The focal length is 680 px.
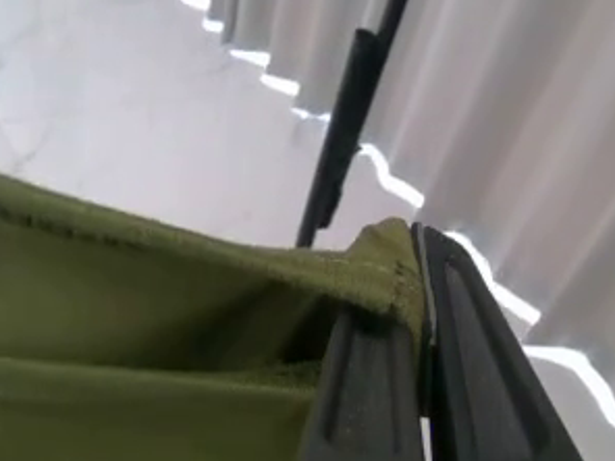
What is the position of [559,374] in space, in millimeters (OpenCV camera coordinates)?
(566, 323, 1455)

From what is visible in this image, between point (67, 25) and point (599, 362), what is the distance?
1.701m

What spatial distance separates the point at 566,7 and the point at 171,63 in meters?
1.140

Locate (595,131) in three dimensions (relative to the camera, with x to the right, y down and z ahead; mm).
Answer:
(569, -195, 1301)

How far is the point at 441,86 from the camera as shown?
1.595 metres

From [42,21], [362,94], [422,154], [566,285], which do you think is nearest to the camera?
[362,94]

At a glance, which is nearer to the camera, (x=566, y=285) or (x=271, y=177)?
(x=566, y=285)

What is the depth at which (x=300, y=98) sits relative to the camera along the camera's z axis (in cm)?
197.2

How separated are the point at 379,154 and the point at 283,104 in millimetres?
324

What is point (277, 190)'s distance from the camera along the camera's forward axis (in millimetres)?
1706

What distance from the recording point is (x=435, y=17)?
1558 millimetres

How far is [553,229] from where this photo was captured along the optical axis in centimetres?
143.8

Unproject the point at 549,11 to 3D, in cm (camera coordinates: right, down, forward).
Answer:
(47.9, -43.2, 131.6)

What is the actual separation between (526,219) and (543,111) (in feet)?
0.798

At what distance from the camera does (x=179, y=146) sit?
174.4 cm

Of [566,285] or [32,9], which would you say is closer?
[566,285]

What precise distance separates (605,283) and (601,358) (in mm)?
191

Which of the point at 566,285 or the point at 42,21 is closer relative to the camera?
the point at 566,285

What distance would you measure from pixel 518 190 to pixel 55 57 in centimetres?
128.1

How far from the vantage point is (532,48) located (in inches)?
53.89

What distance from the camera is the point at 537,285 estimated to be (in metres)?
1.508

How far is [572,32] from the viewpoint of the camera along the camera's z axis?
129.6 cm

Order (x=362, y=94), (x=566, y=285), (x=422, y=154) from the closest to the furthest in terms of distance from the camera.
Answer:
(x=362, y=94), (x=566, y=285), (x=422, y=154)
